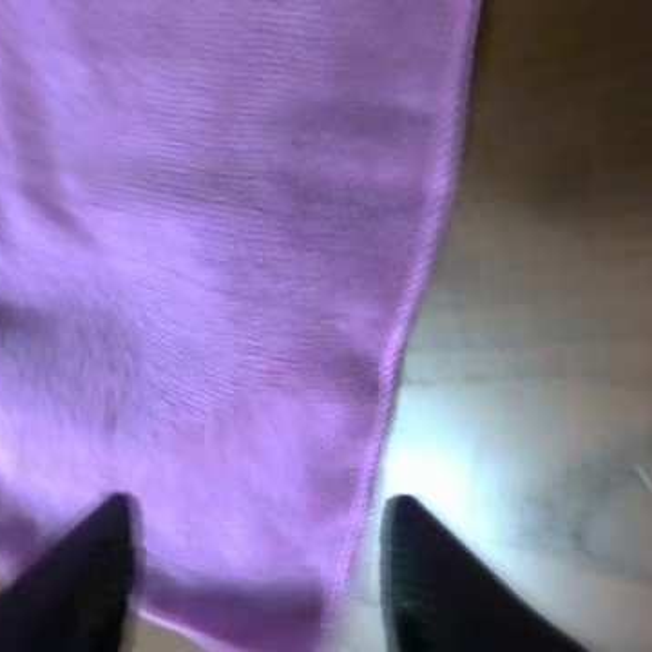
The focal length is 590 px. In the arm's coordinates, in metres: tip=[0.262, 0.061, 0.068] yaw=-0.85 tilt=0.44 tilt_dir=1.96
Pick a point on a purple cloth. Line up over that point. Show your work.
Purple cloth: at (64, 214)
Where the gripper would land: (375, 373)
Offset right in the image ≈ -0.105 m
Offset up in the image ≈ 0.039 m
Image right, in the arm's axes = (cos(yaw), sin(yaw)) = (cos(-0.85), sin(-0.85)) = (0.660, -0.751)
Image up, in the arm's axes = (-sin(yaw), cos(yaw)) = (0.751, 0.660)
Move = offset right × image right + offset up × image up = -0.105 × (0.660, -0.751) + 0.039 × (0.751, 0.660) = (-0.040, 0.105) m
Goal = tip + move = (0.262, 0.061) + (-0.040, 0.105) = (0.222, 0.166) m
Distance to move = √((-0.040)² + 0.105²) = 0.112 m
Already lined up (within 0.02 m)? 0.112 ≥ 0.02, so no
